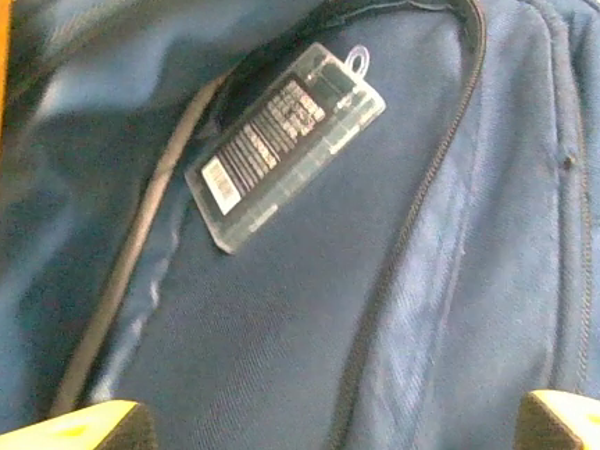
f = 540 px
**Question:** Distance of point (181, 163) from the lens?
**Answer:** 27.7 cm

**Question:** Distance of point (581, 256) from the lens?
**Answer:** 13.5 cm

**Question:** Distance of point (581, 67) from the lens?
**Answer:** 17.1 cm

